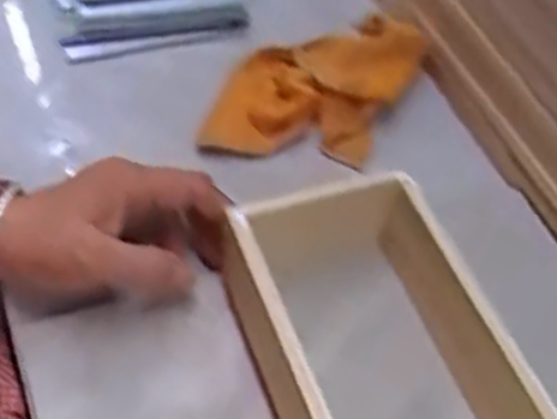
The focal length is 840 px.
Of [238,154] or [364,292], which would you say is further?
[238,154]

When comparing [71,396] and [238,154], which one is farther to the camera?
[238,154]

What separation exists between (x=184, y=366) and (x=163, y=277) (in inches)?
1.86

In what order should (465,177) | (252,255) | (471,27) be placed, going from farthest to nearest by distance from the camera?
(465,177) > (471,27) > (252,255)

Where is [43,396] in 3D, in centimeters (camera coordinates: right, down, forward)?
(-11.2, 8.9, 39.8)

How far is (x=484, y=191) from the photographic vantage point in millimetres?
550

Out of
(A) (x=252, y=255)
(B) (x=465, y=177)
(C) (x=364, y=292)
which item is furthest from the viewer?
(B) (x=465, y=177)

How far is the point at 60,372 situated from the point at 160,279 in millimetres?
68

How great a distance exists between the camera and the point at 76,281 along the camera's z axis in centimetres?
40.5

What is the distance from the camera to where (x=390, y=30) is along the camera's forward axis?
21.85 inches

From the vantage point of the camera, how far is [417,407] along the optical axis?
0.426m

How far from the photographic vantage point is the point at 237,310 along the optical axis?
1.433 feet

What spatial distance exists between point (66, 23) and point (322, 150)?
20.2cm

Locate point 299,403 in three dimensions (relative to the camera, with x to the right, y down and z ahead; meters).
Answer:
(0.009, 0.084, 0.360)

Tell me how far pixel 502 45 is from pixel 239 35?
0.634ft

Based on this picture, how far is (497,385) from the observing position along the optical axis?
0.401 meters

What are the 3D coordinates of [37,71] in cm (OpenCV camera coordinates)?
(-16.2, -9.3, 56.0)

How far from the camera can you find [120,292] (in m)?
0.439

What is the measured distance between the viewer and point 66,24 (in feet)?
1.888

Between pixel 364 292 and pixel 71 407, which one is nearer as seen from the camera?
pixel 71 407

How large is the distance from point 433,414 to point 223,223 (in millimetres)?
142

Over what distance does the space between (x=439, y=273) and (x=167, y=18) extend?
303 millimetres

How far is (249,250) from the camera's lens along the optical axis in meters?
0.392
